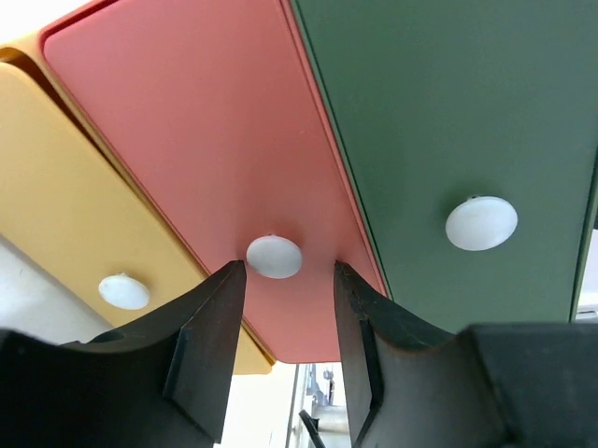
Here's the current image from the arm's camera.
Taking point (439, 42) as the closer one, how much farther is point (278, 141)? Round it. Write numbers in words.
one inch
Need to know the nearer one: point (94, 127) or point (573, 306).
point (94, 127)
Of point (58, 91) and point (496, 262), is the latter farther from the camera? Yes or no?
yes
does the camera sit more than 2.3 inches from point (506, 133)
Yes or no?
yes
